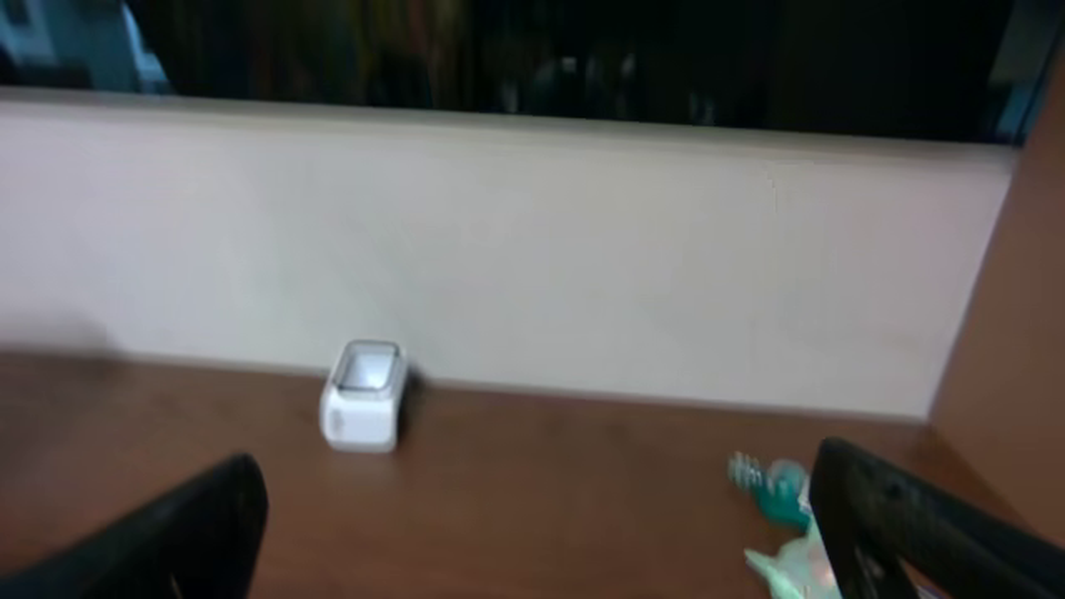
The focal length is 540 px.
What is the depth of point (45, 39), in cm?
68.2
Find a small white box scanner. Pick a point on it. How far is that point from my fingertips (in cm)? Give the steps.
Where the fingertips would meet: pixel (526, 495), depth ~ 9.5 cm
Small white box scanner: pixel (368, 376), depth ~ 67.9 cm
Ahead = object depth - fingertip depth = 67.9 - 9.5 = 58.4 cm
Right of the fingertips ~ -20.0 cm
Down from the fingertips ~ 6.5 cm
Total distance = sqrt(ahead**2 + right**2 + down**2) = sqrt(58.4**2 + (-20.0)**2 + 6.5**2) = 62.1 cm
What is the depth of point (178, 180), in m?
0.721
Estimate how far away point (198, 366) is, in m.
0.807
